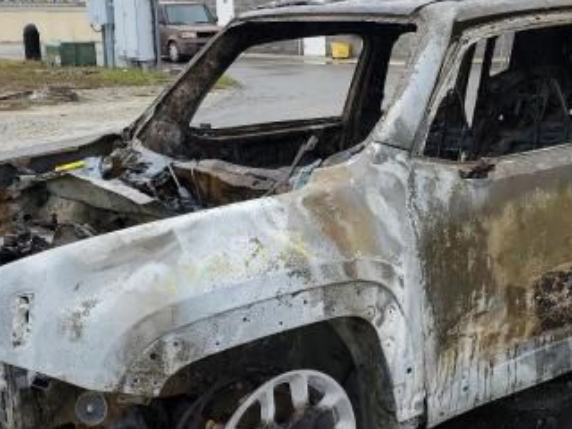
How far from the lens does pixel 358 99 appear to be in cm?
499

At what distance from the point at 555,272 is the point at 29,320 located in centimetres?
187

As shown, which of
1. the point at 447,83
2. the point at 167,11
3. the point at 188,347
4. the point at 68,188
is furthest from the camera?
the point at 167,11

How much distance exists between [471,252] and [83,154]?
2.24m

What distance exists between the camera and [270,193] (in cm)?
329

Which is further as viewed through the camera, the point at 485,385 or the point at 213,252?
the point at 485,385

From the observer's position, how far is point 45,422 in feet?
9.12

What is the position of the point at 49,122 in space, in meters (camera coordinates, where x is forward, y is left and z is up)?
(13.61, 3.34, 1.29)

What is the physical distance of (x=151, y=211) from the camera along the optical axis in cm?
357

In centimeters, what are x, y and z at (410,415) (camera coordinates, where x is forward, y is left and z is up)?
(310, -42, -68)

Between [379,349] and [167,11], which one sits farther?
[167,11]

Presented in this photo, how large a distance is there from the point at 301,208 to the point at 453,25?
0.94 metres

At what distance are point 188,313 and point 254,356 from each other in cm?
44

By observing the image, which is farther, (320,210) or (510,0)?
(510,0)

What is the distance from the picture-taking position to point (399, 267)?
2.96 m

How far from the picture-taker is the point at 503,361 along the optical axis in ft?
10.9

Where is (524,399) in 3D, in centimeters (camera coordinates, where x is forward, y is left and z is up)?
(409, -107, -83)

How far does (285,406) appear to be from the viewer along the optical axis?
299 cm

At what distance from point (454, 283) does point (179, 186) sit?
138cm

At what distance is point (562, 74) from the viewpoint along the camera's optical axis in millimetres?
4033

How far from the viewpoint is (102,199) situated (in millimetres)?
3802

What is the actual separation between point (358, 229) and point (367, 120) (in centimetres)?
213

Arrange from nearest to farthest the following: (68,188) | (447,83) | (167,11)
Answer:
(447,83)
(68,188)
(167,11)
